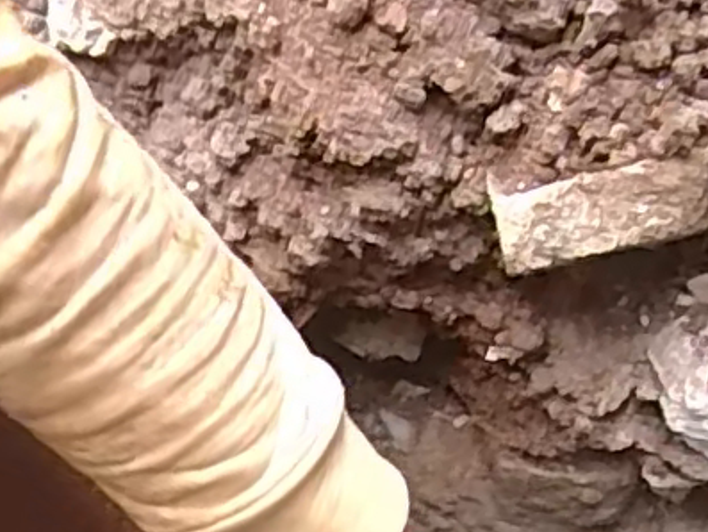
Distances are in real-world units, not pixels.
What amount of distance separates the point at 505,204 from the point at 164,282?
0.450ft

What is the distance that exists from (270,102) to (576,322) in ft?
0.51

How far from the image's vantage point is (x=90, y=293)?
26.6cm

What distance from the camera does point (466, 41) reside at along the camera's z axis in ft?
1.16

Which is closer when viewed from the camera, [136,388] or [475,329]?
[136,388]

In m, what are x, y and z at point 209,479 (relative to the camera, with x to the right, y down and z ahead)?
(-0.041, 0.061, 0.292)

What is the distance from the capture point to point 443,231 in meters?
0.40

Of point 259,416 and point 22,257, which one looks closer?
point 22,257

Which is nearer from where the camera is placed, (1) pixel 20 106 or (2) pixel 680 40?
(1) pixel 20 106

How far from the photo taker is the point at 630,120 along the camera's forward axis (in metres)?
0.35

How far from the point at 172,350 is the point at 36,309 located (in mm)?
36

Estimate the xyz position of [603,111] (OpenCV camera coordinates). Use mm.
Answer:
(84, -52, 354)

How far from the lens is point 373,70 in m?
0.37

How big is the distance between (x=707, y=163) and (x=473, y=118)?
81mm

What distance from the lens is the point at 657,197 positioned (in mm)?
350

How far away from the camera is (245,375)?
0.956 feet

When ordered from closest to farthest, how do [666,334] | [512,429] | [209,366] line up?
[209,366]
[666,334]
[512,429]

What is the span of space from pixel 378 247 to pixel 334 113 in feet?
0.21

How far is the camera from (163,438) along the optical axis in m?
0.29

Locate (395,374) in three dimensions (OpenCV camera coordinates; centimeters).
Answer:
(2.2, 5.7, 54.5)

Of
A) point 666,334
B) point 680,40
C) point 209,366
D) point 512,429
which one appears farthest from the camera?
point 512,429

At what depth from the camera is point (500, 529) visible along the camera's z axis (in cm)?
55.2

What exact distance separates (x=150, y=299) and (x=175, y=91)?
0.507ft
